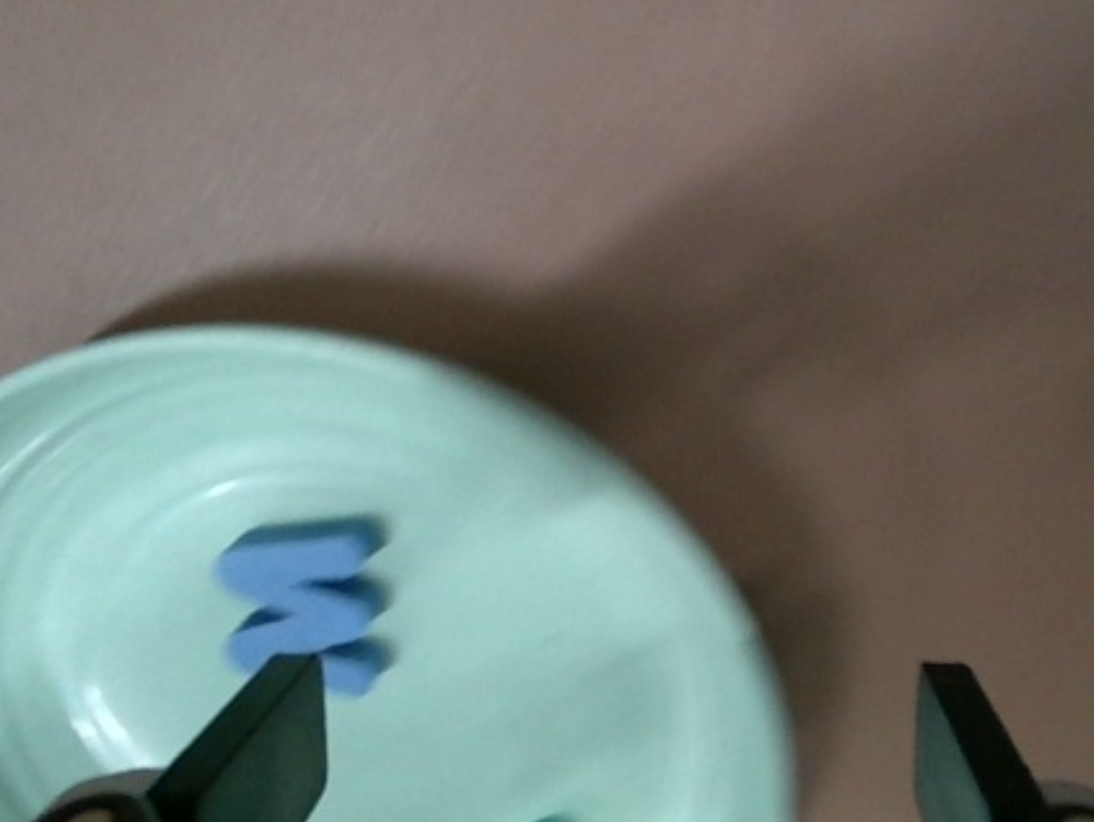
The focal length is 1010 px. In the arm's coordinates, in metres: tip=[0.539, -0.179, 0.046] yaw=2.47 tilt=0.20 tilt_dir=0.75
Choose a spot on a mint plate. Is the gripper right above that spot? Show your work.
Mint plate: pixel (6, 556)
Spot straight below the gripper: (643, 571)
Gap right in the image ≈ -0.139 m
Gap up in the image ≈ 0.000 m
Image right, in the arm's axes = (cos(yaw), sin(yaw)) = (cos(2.47), sin(2.47)) = (-0.783, 0.622)
Image up, in the arm's axes = (-sin(yaw), cos(yaw)) = (-0.622, -0.783)
Move = gap right * image right + gap up * image up = -0.139 * (-0.783, 0.622) + 0.000 * (-0.622, -0.783) = (0.109, -0.086) m
New position = tip + move = (0.539, -0.179) + (0.109, -0.086) = (0.648, -0.265) m
Length of the move = sqrt(0.109^2 + (-0.086)^2) = 0.139 m
Lined up (within 0.02 m)? 0.139 >= 0.02, so no
